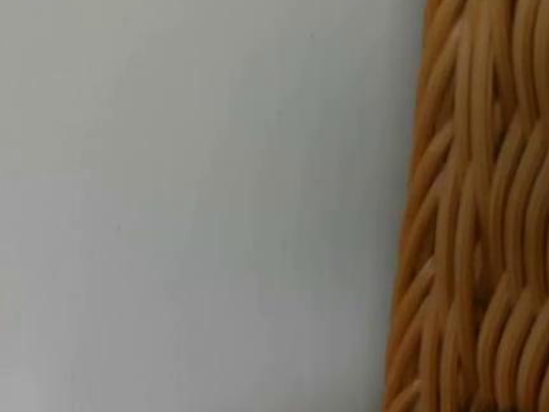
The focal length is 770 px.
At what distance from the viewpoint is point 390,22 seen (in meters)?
0.18

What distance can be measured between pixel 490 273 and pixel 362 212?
6.0 centimetres

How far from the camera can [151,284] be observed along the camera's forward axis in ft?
0.51

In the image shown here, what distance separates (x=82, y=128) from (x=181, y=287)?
0.126 ft

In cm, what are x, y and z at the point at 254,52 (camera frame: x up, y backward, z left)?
(3.1, -16.0, 0.4)

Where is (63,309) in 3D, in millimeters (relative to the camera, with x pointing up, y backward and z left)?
(-20, -147, 40)

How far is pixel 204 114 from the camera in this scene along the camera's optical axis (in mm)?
157

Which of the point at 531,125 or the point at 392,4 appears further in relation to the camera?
the point at 392,4

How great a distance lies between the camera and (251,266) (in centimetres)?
16.7

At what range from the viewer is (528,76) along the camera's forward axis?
114 millimetres

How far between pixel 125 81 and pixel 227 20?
0.03 m

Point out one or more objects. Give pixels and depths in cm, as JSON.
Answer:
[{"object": "weave", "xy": [543, 180], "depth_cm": 11.0}]

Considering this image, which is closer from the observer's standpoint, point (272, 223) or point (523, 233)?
point (523, 233)

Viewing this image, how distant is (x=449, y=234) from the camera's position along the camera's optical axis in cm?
13.2

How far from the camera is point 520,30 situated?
0.370ft

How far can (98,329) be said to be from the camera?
151mm

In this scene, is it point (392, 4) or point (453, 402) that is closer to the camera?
point (453, 402)
